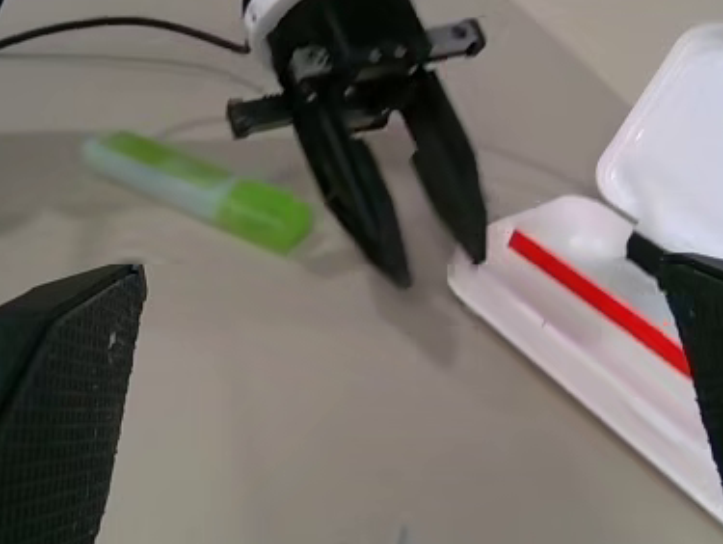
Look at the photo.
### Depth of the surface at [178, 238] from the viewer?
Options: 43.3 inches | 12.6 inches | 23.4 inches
12.6 inches

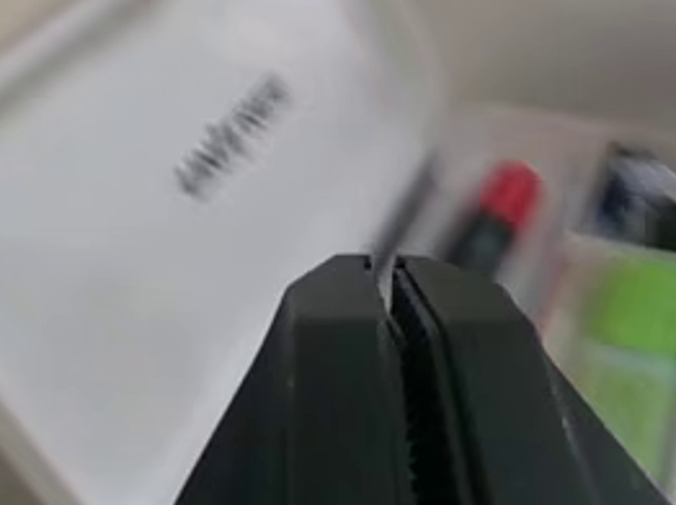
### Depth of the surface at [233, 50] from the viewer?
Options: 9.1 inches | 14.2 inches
9.1 inches

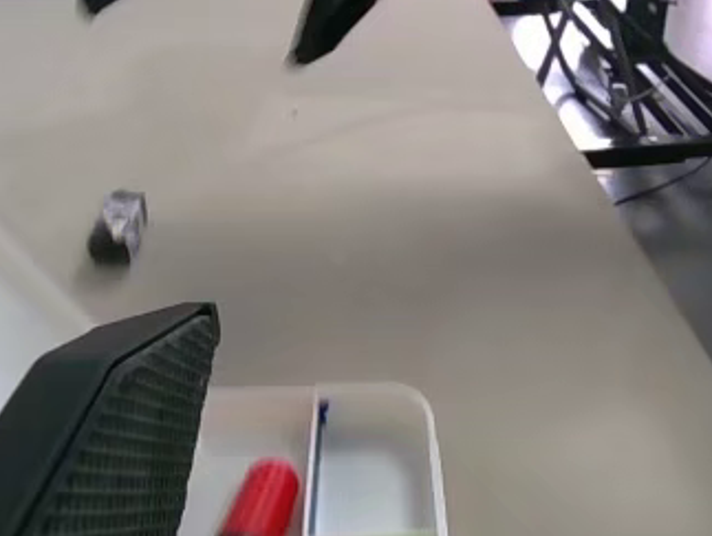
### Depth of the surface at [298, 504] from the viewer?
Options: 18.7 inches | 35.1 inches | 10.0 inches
10.0 inches

